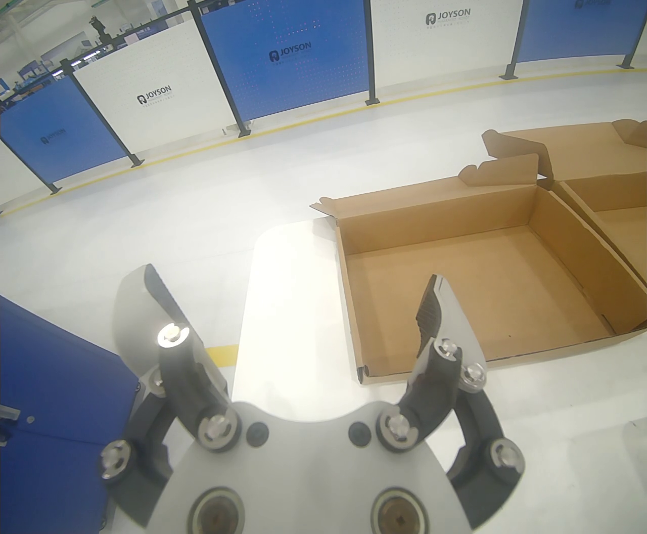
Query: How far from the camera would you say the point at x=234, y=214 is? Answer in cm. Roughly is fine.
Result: 183 cm
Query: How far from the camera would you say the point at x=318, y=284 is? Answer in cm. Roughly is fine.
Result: 40 cm
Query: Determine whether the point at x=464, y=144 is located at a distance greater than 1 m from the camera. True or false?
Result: true
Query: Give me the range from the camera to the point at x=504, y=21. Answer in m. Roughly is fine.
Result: 2.05 m
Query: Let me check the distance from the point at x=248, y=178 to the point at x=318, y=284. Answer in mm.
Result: 1989 mm
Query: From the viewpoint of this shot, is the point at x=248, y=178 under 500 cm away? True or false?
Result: true
